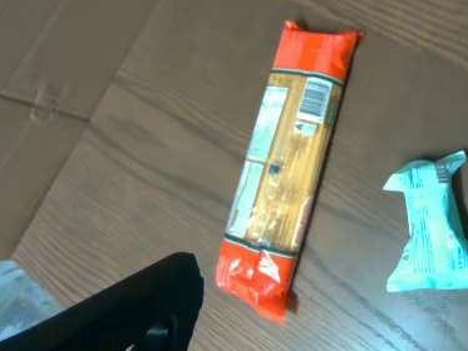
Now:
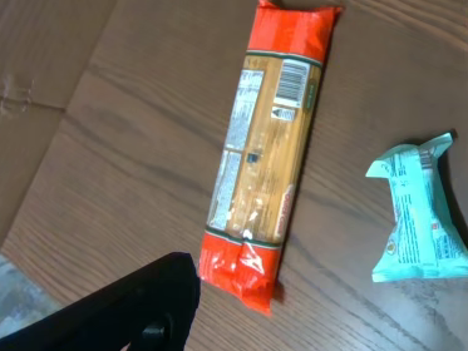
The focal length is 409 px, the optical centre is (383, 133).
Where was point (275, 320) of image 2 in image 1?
[287, 329]
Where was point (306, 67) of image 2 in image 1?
[329, 85]
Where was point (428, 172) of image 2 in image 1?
[444, 186]
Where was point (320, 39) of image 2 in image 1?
[342, 60]
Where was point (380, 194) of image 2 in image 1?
[395, 208]
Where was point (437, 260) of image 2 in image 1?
[450, 271]
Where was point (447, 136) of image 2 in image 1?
[461, 153]
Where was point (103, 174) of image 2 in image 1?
[122, 183]
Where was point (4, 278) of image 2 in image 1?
[11, 285]
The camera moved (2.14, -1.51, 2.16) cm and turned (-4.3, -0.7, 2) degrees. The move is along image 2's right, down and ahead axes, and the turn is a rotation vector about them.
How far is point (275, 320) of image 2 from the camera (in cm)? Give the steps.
In image 1: (287, 329)
Lens distortion: small
Without the rotation = (287, 329) rotated by (4.3, 0.7, -2) degrees = (301, 295)
Parallax in x = 301 - 275 = 26 px
Pixels from centre = 301 - 383 = -82 px
Depth = (focal length × move right - pixels from centre × move ahead) / parallax = (409 × 2.14 - (-82) × 2.16) / 26 = (875.26 - (-177.12)) / 26 = 1052.38 / 26 = 40.5 cm
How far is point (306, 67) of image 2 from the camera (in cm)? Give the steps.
In image 1: (329, 85)
Lens distortion: small
Without the rotation = (329, 85) rotated by (4.3, 0.7, -2) degrees = (331, 56)
Parallax in x = 331 - 306 = 25 px
Pixels from centre = 331 - 383 = -52 px
Depth = (focal length × move right - pixels from centre × move ahead) / parallax = (409 × 2.14 - (-52) × 2.16) / 25 = (875.26 - (-112.32)) / 25 = 987.58 / 25 = 39.5 cm
